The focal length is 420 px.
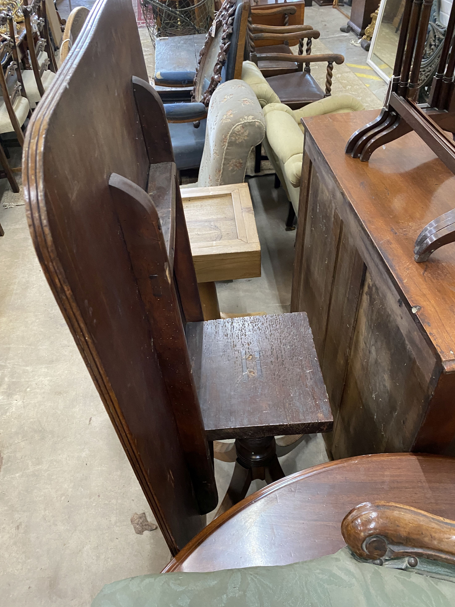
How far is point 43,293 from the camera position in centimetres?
242

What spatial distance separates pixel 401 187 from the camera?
1055mm

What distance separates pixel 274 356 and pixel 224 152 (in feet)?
3.51

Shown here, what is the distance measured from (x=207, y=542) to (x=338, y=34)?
266 inches

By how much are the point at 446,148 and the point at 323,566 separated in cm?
85

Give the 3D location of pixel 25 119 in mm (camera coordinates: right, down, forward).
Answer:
(-1628, -1480, 3409)

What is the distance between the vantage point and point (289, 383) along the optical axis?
102 centimetres

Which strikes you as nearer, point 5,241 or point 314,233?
point 314,233

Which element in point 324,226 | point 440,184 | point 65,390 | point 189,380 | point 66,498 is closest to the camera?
point 189,380

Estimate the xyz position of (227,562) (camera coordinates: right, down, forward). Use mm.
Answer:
(0, 448, 735)

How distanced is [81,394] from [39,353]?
0.36 metres

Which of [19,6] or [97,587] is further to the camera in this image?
[19,6]

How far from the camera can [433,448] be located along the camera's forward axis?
83cm

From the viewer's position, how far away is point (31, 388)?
193 cm

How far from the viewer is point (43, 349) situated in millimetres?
2102

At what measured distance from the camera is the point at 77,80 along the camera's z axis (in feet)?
1.45

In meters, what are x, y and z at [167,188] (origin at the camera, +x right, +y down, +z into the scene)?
(-0.11, -0.21, 0.79)

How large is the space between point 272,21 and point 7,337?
4.13 m

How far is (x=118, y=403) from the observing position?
0.50 meters

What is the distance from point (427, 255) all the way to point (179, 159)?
83.2 inches

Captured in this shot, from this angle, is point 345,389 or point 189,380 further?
point 345,389

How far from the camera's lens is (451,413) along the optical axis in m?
0.77

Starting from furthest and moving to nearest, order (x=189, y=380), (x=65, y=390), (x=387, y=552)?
1. (x=65, y=390)
2. (x=189, y=380)
3. (x=387, y=552)
